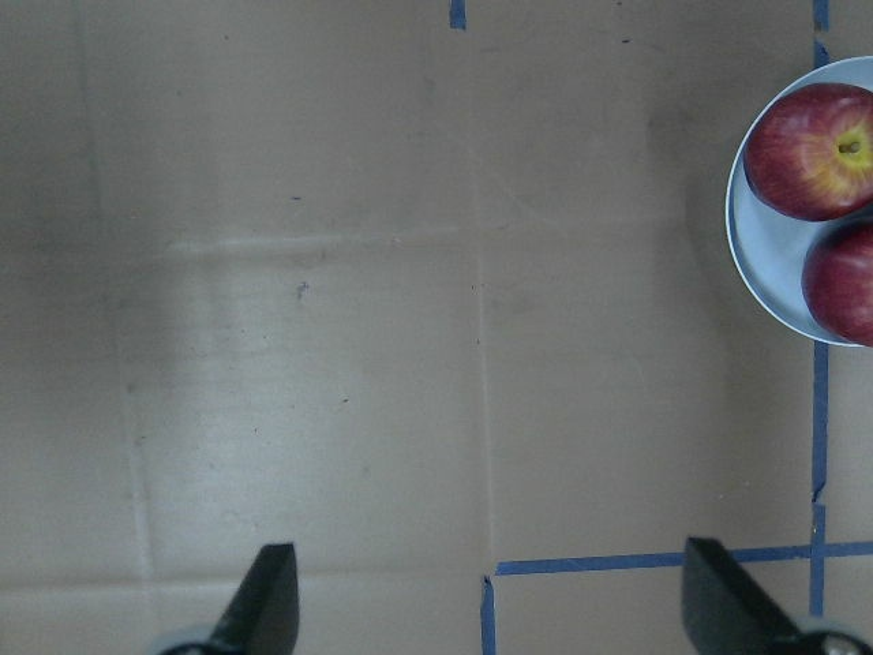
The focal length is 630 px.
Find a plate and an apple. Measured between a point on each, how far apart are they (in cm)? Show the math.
Plate: at (771, 242), depth ≈ 41.6 cm
Apple: at (808, 157), depth ≈ 35.0 cm
Offset across the image ≈ 4.1 cm
Depth offset = 41.6 − 35.0 = 6.6 cm
Distance = √(offset across the image² + depth offset²) = √(4.1² + 6.6²) = 7.8 cm
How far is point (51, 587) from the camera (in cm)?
45.6
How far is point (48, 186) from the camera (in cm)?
42.8
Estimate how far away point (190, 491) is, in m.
0.45
